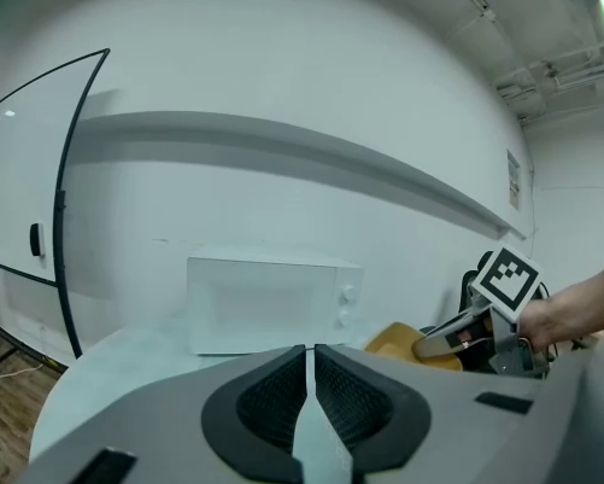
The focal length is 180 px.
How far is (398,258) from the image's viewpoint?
3.149ft

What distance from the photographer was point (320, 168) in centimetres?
83.2

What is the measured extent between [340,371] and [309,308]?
0.383 meters

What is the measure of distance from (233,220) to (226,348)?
52.4cm

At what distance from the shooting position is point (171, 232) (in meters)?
0.695

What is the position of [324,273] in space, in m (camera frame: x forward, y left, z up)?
(0.450, -0.058, -0.079)

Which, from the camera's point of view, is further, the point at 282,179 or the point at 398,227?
the point at 398,227

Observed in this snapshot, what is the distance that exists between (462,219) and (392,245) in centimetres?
73.7

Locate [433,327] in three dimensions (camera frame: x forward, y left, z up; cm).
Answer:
(84.6, -76.6, -48.6)

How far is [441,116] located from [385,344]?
4.190 feet

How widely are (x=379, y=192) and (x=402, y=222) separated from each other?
0.223 meters

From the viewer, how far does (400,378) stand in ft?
0.190

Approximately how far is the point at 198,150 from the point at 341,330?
899mm

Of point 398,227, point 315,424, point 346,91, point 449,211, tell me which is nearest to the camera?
point 315,424

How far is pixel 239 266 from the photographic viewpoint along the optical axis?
37.8 centimetres

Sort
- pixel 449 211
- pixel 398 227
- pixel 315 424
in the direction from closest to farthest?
1. pixel 315 424
2. pixel 398 227
3. pixel 449 211

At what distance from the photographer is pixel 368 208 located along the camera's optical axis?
0.899 metres

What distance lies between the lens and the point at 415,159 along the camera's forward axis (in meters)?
0.766

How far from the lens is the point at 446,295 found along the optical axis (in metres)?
1.095

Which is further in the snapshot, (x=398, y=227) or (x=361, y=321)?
(x=398, y=227)

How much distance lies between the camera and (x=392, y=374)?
62 mm

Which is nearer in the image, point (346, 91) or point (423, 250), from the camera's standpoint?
point (346, 91)

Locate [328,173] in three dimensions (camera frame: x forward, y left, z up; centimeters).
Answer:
(84.2, -12.5, 32.9)
